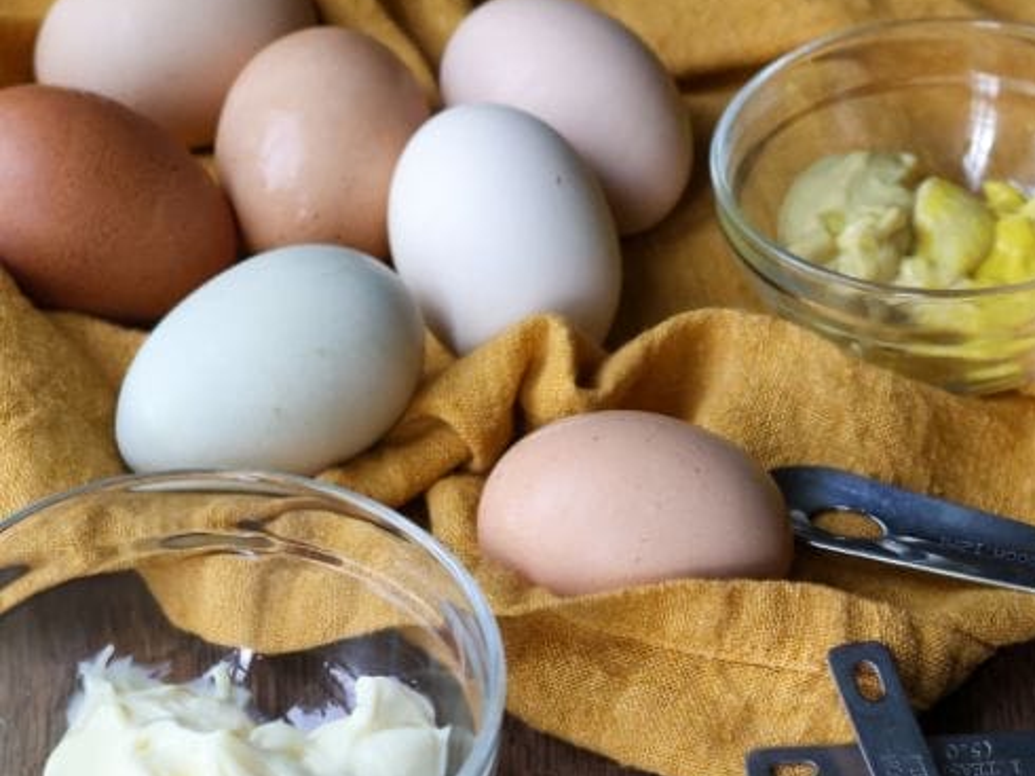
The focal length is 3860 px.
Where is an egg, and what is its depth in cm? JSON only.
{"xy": [630, 506], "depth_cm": 67.7}
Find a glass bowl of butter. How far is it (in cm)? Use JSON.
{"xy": [955, 195], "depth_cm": 77.7}
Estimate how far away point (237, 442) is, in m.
0.700
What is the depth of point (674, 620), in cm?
67.2
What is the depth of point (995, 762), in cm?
65.0
